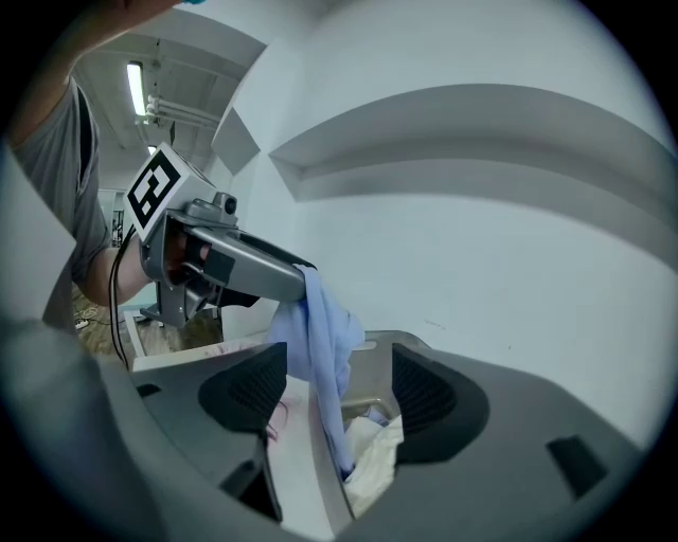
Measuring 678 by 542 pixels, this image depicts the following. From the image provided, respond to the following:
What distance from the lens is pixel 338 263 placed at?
19.27 inches

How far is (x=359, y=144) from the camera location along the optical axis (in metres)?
0.39

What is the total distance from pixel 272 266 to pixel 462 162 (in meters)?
0.42

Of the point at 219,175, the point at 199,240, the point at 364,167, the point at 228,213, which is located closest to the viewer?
the point at 199,240

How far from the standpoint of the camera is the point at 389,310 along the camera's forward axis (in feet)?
1.27

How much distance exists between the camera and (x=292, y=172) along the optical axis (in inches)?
22.61

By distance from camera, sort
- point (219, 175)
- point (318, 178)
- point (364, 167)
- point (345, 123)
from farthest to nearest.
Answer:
point (219, 175)
point (318, 178)
point (364, 167)
point (345, 123)

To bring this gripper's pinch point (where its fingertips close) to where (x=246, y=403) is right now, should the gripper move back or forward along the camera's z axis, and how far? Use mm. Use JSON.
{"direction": "back", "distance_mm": 55}

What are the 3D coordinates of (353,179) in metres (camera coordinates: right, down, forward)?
(0.043, -0.268, 0.446)

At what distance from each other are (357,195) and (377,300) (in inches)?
11.89

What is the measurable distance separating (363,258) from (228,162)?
82.0cm

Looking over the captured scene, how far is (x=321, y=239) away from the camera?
0.54m

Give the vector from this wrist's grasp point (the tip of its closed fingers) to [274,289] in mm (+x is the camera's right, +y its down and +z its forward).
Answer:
(-40, -37, 4)

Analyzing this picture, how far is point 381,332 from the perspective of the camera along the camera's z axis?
35.6 centimetres

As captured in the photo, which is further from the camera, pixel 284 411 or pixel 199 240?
pixel 284 411

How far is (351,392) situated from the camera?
14.37 inches

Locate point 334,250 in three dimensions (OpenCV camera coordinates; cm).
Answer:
(-1.5, -5.6, 50.1)

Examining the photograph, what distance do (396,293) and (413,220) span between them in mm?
179

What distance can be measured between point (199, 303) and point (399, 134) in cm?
49.3

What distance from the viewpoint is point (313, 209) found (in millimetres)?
560

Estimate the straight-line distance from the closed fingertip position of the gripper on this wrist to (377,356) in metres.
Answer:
0.32

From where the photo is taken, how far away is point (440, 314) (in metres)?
0.31

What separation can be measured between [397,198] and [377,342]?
0.36 metres

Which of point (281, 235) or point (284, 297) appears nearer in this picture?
point (284, 297)

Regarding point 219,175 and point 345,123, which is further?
point 219,175

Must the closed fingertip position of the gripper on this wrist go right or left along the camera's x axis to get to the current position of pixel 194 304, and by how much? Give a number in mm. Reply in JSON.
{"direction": "left", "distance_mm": 125}

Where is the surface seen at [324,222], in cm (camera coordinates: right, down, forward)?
(-4.8, -15.2, 52.4)
